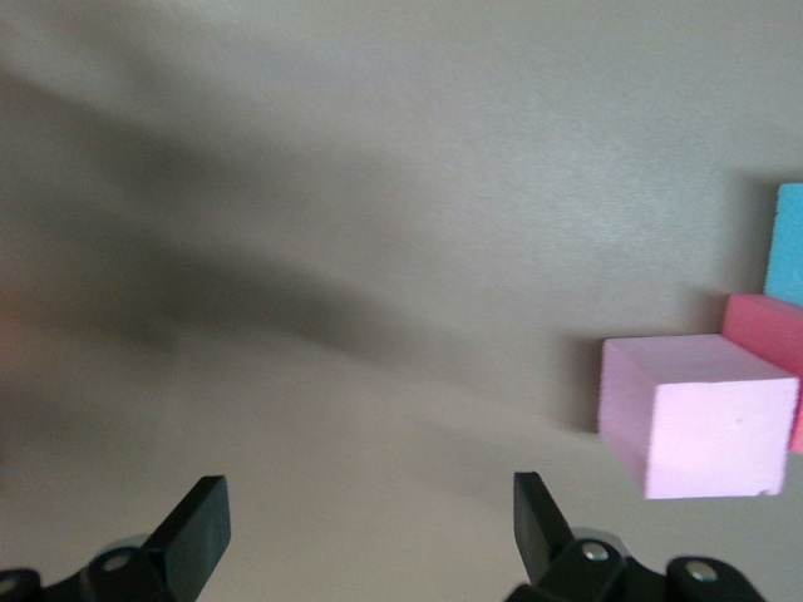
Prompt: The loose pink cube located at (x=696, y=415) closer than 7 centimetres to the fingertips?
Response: no

